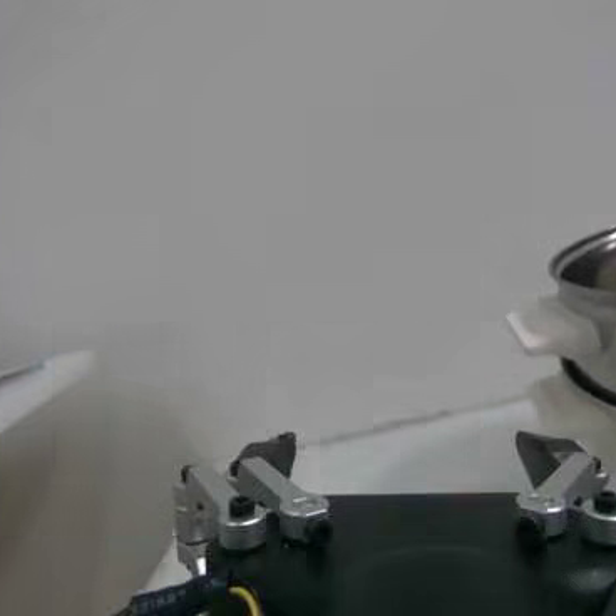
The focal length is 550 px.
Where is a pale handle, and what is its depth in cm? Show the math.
Pixel: (553, 330)
Opposite edges: (511, 327), (595, 327)
Size in pixels = 595 − 511 = 84 px
True size ≈ 5.5 cm
Depth = focal length × true size ÷ size in pixels = 550 × 5.5 ÷ 84 = 36.0 cm
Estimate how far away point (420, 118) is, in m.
0.619
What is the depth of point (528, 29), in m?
0.594
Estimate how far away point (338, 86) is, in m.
0.612
